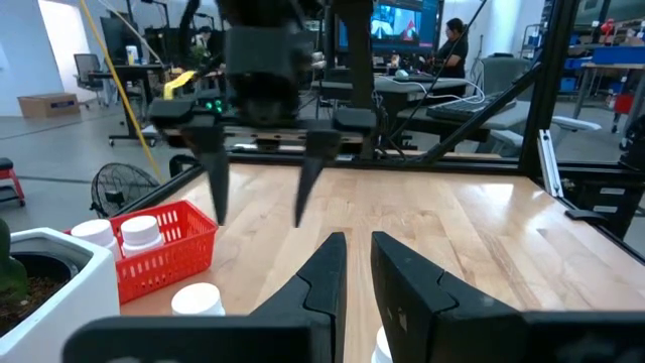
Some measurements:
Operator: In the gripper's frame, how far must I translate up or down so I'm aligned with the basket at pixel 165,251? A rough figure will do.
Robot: down: 5in
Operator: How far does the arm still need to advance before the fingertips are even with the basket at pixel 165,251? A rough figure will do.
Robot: 9in
